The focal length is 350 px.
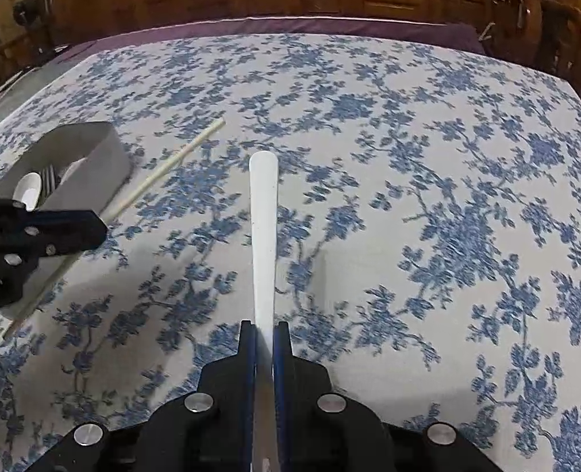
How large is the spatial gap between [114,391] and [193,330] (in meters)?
0.067

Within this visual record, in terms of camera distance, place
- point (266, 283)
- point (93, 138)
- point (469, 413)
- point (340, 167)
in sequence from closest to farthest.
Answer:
point (266, 283), point (469, 413), point (340, 167), point (93, 138)

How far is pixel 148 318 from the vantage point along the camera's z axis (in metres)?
0.225

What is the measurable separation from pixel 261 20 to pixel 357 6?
33.8 centimetres

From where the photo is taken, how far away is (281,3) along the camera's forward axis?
110.1cm

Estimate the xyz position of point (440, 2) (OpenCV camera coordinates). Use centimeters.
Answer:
(51.2, -77.1, 91.1)

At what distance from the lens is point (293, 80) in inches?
17.48

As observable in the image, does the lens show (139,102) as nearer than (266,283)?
No

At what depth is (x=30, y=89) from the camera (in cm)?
66.6

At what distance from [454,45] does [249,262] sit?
942 millimetres

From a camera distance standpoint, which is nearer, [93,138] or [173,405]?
[173,405]

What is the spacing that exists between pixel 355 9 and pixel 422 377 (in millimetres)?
1218

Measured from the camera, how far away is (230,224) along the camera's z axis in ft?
0.905

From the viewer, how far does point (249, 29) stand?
1.014 metres

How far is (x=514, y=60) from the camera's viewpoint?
56.3cm

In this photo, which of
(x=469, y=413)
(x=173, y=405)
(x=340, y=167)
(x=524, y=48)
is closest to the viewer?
(x=173, y=405)

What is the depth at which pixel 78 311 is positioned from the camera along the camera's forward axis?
23.1 cm

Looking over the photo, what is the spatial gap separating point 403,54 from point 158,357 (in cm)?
53.7

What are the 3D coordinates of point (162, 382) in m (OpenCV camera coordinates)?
(-0.077, 0.090, 0.193)

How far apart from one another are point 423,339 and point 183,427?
170 millimetres

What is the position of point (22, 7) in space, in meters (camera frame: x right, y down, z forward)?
(-1.347, -1.215, 1.141)

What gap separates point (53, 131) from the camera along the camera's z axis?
1.096ft

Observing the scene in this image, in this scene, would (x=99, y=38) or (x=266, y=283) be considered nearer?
(x=266, y=283)
